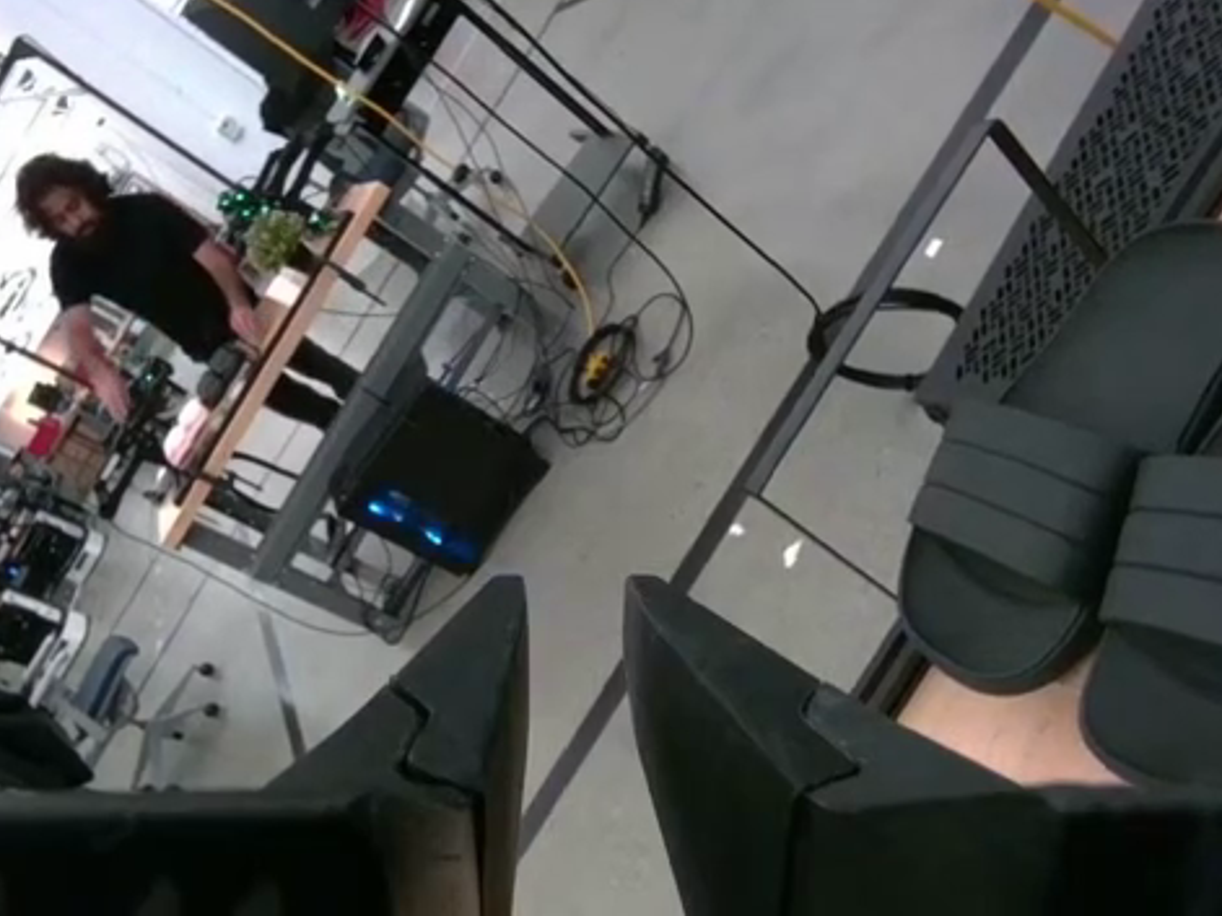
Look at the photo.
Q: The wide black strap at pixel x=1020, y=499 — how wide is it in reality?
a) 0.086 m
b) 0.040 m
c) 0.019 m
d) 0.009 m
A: a) 0.086 m
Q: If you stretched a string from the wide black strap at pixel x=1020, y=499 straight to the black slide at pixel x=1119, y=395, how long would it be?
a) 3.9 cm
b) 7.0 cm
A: b) 7.0 cm
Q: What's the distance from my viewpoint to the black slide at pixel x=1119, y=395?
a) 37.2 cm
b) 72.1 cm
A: a) 37.2 cm
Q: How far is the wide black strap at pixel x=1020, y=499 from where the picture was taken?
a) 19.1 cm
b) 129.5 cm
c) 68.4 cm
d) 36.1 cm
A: d) 36.1 cm
